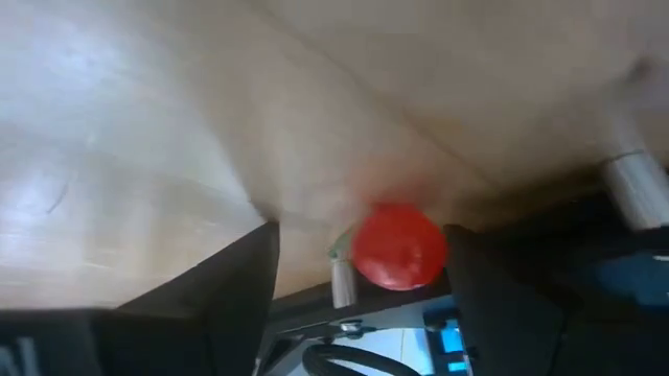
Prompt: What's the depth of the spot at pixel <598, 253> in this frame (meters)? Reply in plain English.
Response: The spot at pixel <598, 253> lies at roughly 0.093 meters from the camera.

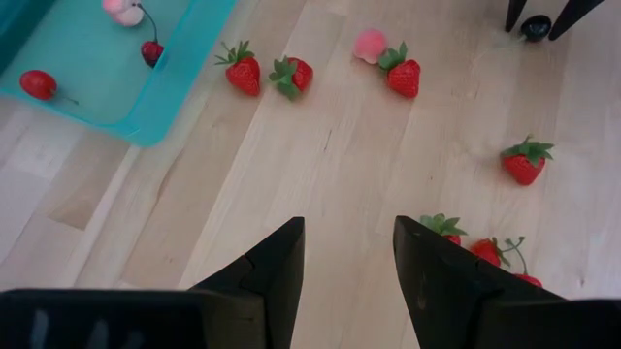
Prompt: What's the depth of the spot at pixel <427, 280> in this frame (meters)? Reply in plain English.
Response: The spot at pixel <427, 280> lies at roughly 0.075 meters from the camera.

